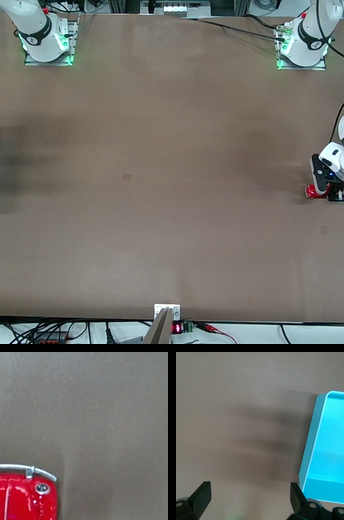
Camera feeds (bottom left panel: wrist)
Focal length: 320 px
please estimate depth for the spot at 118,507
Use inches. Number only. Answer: 6.4
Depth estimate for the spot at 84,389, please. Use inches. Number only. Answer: 6.2
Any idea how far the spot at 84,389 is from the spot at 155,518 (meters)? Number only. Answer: 0.074
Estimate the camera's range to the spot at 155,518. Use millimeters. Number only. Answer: 166
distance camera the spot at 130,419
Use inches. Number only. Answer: 6.3
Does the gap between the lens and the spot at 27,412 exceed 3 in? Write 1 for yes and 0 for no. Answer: 1
